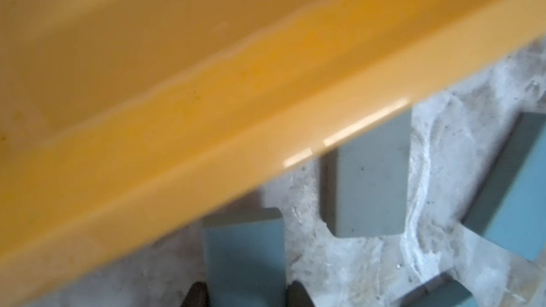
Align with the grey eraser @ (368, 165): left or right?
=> right
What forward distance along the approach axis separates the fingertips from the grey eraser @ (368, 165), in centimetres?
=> 1.5
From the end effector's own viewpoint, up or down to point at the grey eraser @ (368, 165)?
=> up
